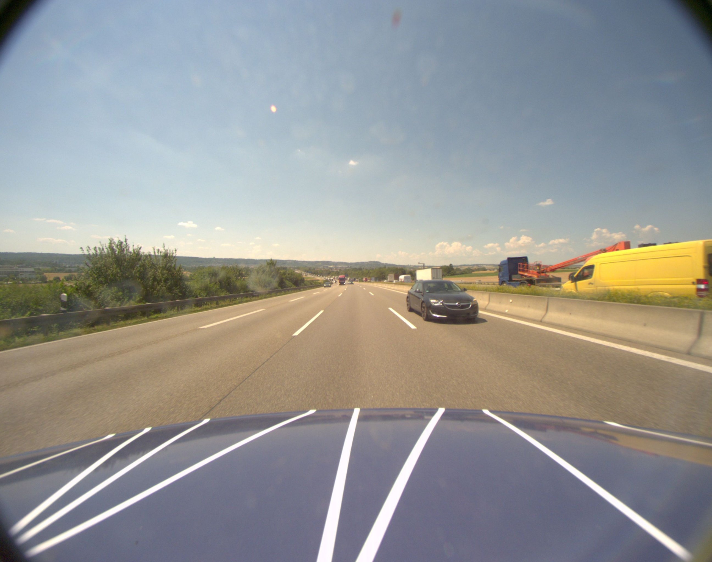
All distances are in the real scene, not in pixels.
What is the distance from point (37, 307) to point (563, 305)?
1977 centimetres

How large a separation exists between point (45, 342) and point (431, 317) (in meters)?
13.1

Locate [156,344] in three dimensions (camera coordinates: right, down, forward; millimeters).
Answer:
(-5882, 1789, 7325)

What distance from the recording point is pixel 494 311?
10773 mm

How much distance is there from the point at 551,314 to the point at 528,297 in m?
1.78

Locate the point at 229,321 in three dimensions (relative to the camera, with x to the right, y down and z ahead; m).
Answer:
(-5.75, 1.70, 11.25)

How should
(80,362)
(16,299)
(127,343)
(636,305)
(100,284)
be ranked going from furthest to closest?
(100,284) → (16,299) → (127,343) → (636,305) → (80,362)

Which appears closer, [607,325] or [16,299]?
[607,325]

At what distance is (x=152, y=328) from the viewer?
10.3 metres

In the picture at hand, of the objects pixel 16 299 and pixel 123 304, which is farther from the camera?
pixel 123 304

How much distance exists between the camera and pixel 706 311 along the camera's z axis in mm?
5421

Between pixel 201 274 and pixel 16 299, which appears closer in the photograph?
pixel 16 299

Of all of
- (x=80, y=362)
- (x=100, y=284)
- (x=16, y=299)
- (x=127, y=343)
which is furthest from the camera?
(x=100, y=284)

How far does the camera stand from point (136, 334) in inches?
351

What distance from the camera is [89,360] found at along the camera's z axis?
5.92 metres

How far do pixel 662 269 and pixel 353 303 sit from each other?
14658 millimetres

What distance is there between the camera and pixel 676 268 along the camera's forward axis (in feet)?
27.3

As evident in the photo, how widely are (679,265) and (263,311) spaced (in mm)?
17704

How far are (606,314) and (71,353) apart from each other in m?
13.8

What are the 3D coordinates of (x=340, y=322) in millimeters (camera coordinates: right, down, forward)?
(-682, 1561, 10168)

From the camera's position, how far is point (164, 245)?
64.5ft

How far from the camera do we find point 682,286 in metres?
8.10

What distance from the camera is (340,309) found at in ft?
48.2
